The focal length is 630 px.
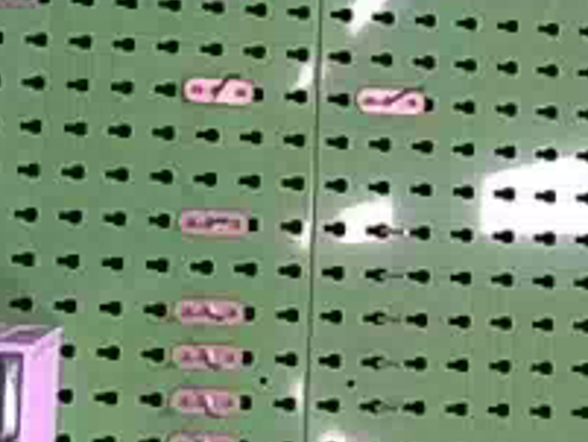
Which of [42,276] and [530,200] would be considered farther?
[530,200]

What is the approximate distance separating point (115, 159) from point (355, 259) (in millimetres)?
296

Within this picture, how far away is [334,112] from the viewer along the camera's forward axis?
74.6 cm

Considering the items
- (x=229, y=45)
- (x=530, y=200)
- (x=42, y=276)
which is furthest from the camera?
(x=530, y=200)

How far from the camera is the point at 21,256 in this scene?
0.691 m

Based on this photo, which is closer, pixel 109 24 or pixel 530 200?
pixel 109 24

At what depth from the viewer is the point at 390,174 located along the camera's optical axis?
0.756 m

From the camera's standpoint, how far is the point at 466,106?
79.2 cm

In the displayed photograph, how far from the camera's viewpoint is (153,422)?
689 mm

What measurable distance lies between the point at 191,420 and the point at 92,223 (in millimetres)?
247

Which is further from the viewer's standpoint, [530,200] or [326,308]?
[530,200]

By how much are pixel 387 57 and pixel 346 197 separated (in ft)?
0.569

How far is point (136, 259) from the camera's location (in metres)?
0.694

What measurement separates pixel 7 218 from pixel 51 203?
52mm

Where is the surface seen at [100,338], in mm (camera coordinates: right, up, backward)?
(-216, -131, -682)

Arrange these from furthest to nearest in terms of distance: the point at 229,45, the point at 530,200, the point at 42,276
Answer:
the point at 530,200 → the point at 229,45 → the point at 42,276

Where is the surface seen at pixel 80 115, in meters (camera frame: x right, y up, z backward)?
(-0.242, 0.120, -0.689)

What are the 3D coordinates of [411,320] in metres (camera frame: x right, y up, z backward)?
(0.133, -0.117, -0.770)

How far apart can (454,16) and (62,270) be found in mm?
542

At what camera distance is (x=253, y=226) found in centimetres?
73.8

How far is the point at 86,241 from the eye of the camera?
2.244 feet

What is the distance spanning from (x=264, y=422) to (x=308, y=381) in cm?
6.8

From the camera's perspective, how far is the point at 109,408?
679 mm
